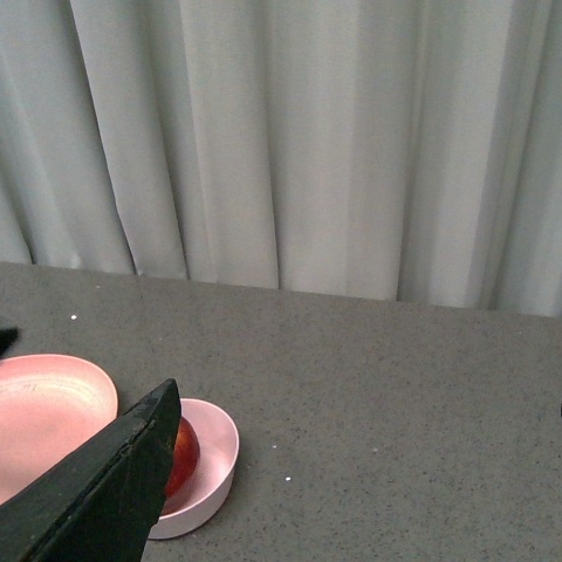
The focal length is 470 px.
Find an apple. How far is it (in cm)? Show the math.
Position in the image: (184, 454)
Edge pixels: (178, 491), (192, 428)
Apparent size = √((192 - 178)² + (491 - 428)²) = 65 px
Real size ≈ 5.2 cm
Depth = focal length × real size / apparent size = 470 × 5.2 / 65 = 37.6 cm
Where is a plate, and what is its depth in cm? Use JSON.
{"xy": [19, 423], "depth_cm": 47.1}
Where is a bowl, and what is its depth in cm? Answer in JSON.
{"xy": [216, 450], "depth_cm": 43.1}
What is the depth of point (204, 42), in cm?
51.7
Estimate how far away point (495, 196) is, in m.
0.593
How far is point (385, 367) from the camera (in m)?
0.550
